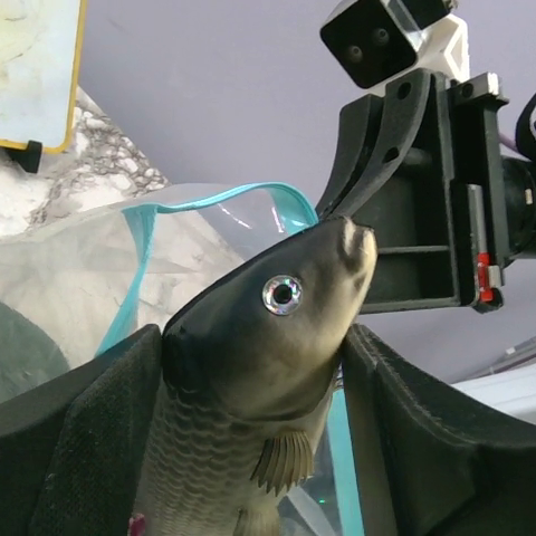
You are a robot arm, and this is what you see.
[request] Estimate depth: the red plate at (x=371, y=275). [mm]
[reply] Red plate not visible.
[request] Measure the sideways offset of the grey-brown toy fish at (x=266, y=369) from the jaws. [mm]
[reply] right: 5
